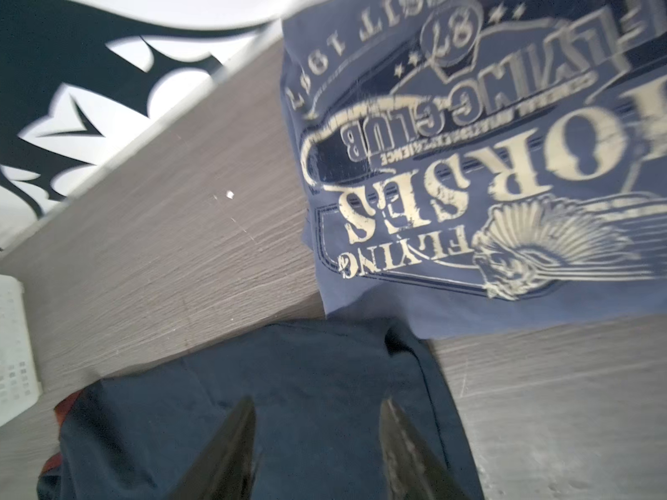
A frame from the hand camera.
For this image, determine the depth of the spot at pixel 192,52. Use millimeters. 274 mm
how much further is the spot at pixel 282,480 than the spot at pixel 516,351 from the cam
Use millimeters. 67 mm
Distance from camera: which is greater, the spot at pixel 131,43 or the spot at pixel 566,158? The spot at pixel 131,43
I want to know how far the spot at pixel 282,480 is from the spot at pixel 405,148. Use millimeters. 298 mm
